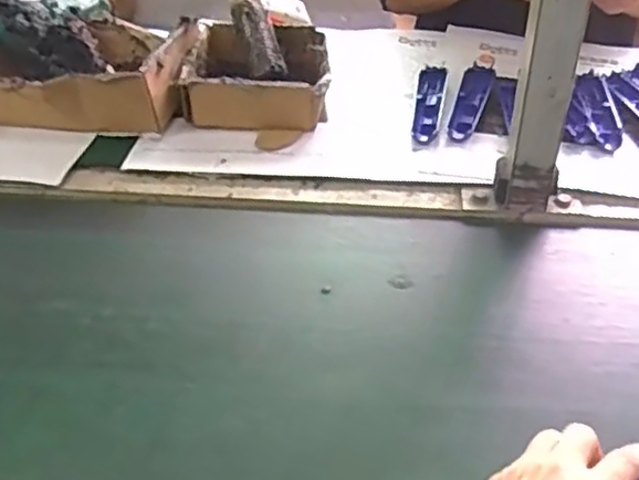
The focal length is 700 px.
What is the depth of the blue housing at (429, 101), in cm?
82.8
